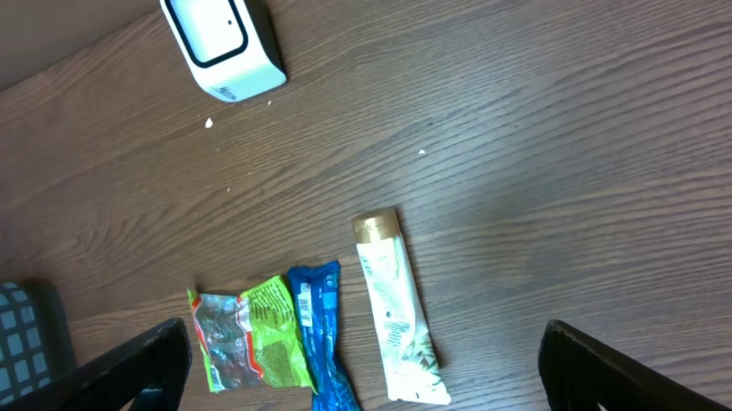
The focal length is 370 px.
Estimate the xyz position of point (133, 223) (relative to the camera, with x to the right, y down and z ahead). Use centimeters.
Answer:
(-32.2, 2.8, 51.8)

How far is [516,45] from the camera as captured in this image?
14.47 inches

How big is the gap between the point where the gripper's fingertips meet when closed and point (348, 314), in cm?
35.4

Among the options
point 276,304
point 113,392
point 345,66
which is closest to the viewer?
point 113,392

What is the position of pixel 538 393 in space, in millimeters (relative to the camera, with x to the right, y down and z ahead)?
(182, 197, 380)

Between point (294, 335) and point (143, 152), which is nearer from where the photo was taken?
point (294, 335)

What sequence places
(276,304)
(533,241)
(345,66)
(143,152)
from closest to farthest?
(533,241) → (345,66) → (276,304) → (143,152)

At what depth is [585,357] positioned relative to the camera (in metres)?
0.075

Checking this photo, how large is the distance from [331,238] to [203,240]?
0.181 m

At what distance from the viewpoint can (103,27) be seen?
500 mm

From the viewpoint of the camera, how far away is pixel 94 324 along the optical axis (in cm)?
55.1

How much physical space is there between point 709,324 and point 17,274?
2.981 feet

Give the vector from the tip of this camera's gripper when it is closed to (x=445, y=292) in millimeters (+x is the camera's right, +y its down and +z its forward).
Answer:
(90, 62, 307)

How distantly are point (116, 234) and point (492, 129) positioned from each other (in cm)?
52.4

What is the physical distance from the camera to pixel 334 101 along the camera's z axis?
0.424 m

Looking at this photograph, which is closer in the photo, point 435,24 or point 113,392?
point 113,392

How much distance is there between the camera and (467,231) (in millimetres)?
391

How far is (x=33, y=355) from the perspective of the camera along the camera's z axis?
0.508 m

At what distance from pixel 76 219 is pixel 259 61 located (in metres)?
0.399

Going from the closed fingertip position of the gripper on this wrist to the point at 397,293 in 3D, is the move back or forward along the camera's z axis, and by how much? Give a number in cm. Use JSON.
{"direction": "forward", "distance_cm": 28.2}

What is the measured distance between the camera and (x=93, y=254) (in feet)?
1.782

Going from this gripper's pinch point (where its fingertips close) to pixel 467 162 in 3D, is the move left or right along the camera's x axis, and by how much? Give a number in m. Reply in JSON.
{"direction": "right", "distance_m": 0.110}

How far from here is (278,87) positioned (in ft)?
1.454

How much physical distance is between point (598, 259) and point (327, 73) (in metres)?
0.345

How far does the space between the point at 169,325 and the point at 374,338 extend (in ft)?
1.206

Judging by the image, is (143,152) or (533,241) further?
(143,152)

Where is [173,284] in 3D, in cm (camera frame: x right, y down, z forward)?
(-25.9, 11.1, 50.5)
